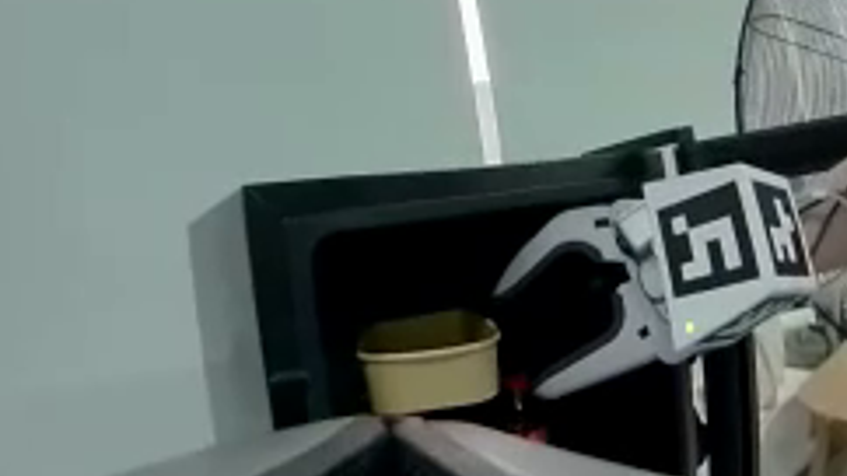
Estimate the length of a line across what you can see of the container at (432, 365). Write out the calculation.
Physical span ≈ 9.9 cm
Opposite edges: (364, 375), (495, 353)
Apparent span = √((495 − 364)² + (375 − 353)²) = 133 px
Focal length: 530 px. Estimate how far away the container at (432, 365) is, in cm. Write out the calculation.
Distance = focal length × physical span / apparent span = 530 × 9.9 / 133 = 39.5 cm
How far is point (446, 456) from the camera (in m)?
0.093
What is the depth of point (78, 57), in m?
0.800
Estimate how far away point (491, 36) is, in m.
1.156
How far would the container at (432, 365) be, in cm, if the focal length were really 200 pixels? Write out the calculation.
Distance = focal length × physical span / apparent span = 200 × 9.9 / 133 = 14.9 cm
